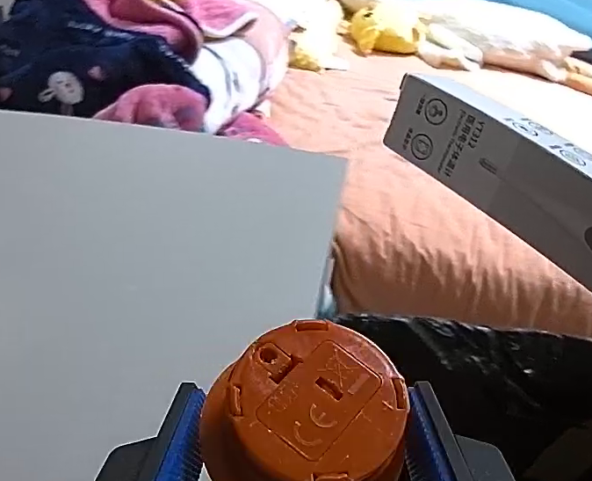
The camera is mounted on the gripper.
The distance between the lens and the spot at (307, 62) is 124.2 centimeters.
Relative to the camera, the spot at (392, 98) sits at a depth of 116.9 centimeters.
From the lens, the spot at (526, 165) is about 13.8 centimeters away.
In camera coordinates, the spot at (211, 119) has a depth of 72.1 centimeters.
